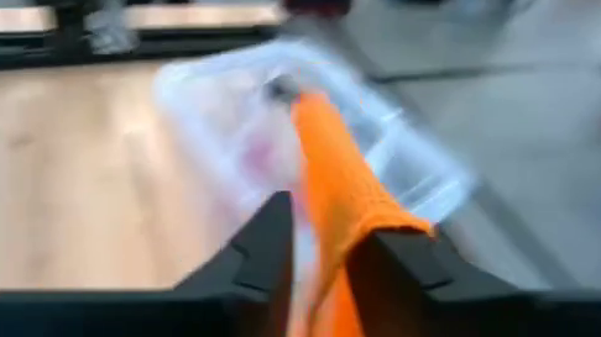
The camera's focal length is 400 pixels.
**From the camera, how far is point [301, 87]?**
38 centimetres, roughly.

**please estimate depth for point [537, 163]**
I'd estimate 206 centimetres.

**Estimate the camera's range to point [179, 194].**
I'd say 46 centimetres.

